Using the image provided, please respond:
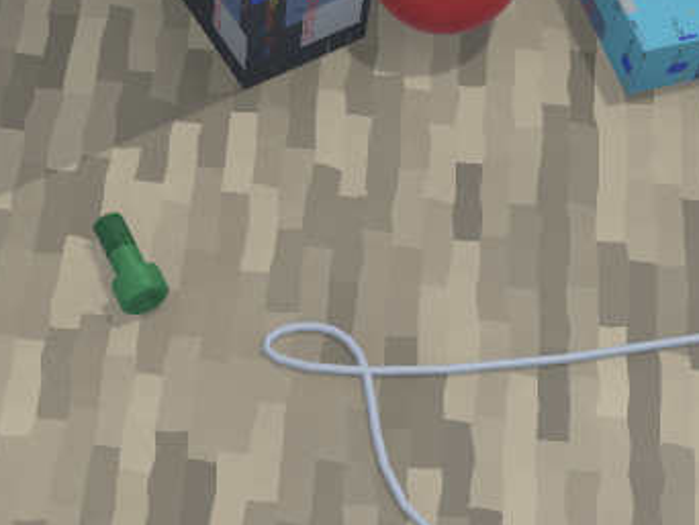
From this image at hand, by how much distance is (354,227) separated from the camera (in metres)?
0.57

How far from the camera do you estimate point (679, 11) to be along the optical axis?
0.60m

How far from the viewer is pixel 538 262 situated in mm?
573

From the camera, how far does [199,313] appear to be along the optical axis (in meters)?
0.55
